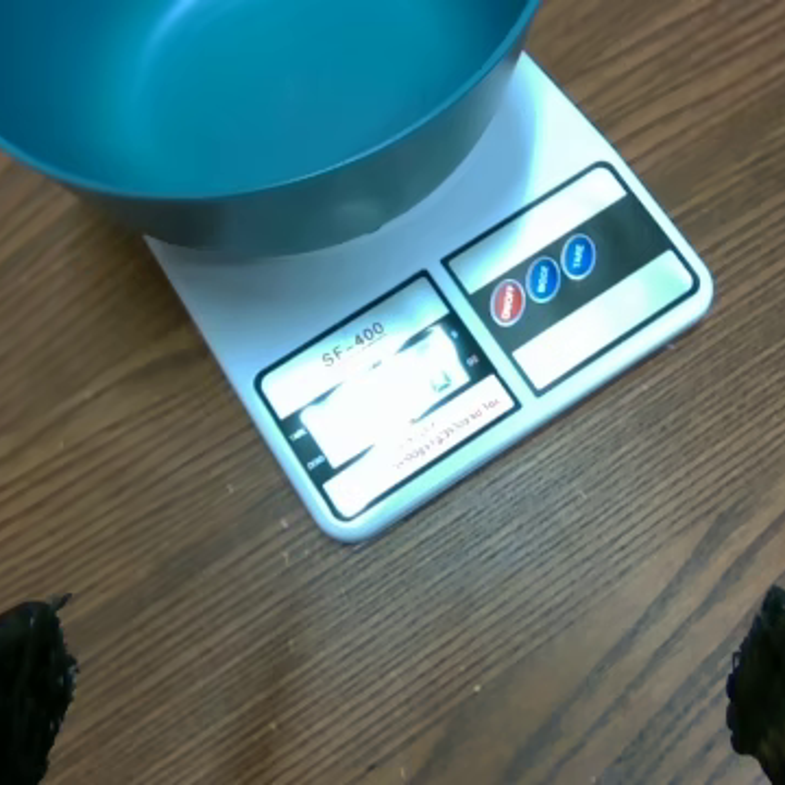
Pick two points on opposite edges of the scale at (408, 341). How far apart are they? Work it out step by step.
Physical span ≈ 15.2 cm
Opposite edges: (242, 400), (622, 161)
Span in pixels = √((622 − 242)² + (400 − 161)²) = 449 px
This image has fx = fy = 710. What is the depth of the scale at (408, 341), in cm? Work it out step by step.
Distance = focal length × physical span ÷ span in pixels = 710 × 15.2 ÷ 449 = 24.0 cm
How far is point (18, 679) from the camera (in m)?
0.085
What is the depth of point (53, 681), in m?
0.093
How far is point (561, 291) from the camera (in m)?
0.233
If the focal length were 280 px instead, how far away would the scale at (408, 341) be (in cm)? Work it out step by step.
Distance = focal length × physical span ÷ span in pixels = 280 × 15.2 ÷ 449 = 9.5 cm
